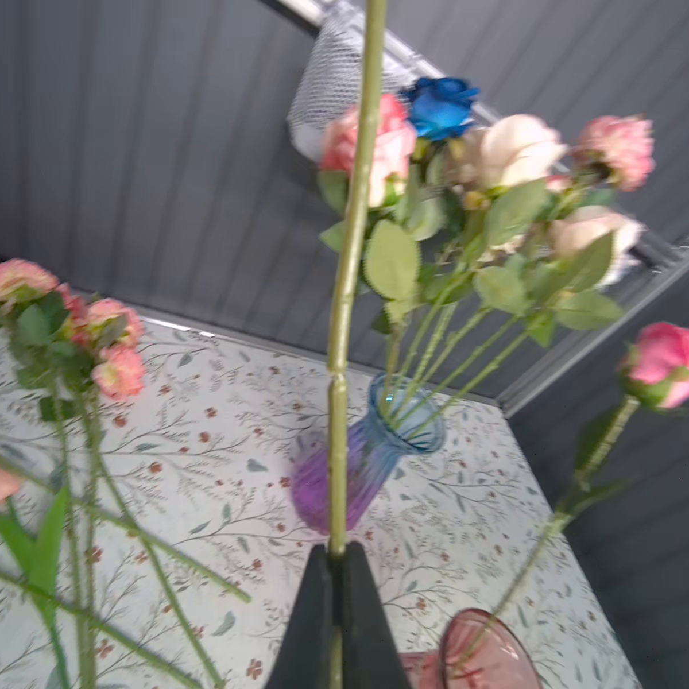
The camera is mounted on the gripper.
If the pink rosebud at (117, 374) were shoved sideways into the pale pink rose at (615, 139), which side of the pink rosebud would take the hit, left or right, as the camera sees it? Right.
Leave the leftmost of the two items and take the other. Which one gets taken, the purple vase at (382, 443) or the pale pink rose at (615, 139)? The pale pink rose.
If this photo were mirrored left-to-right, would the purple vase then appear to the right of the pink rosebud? No.
